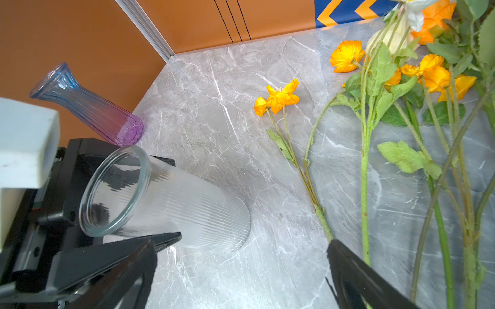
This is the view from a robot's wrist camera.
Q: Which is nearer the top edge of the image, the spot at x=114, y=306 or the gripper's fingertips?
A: The gripper's fingertips are closer to the top edge than the spot at x=114, y=306.
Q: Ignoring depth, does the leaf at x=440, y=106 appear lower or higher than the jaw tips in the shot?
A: The leaf at x=440, y=106 is higher in the shot.
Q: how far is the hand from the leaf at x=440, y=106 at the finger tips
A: About 33.0 centimetres from the leaf at x=440, y=106.
